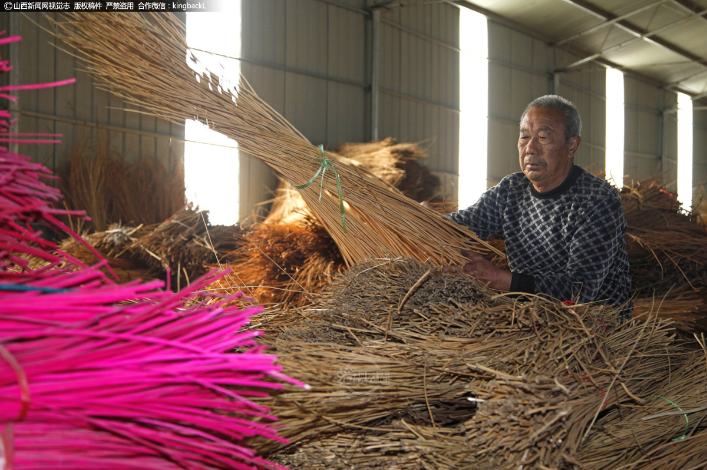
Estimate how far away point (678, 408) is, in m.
1.127
